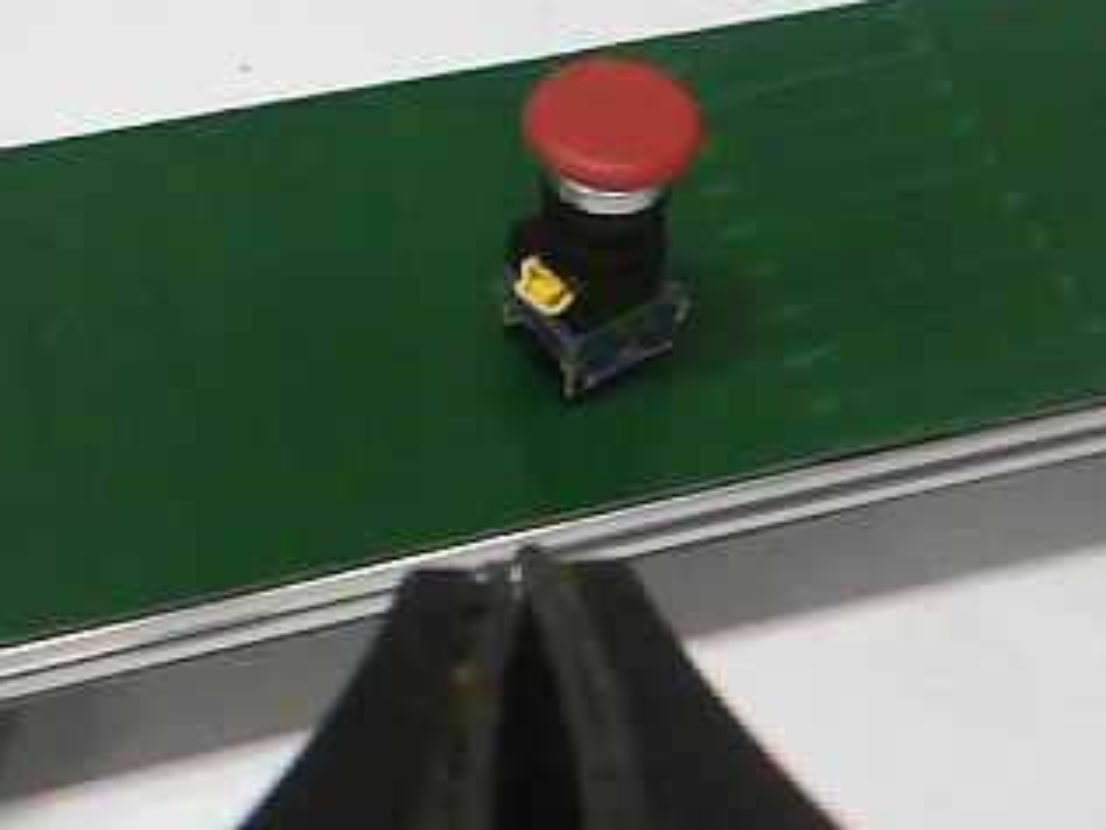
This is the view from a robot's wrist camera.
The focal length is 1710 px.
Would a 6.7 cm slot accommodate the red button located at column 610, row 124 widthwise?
yes
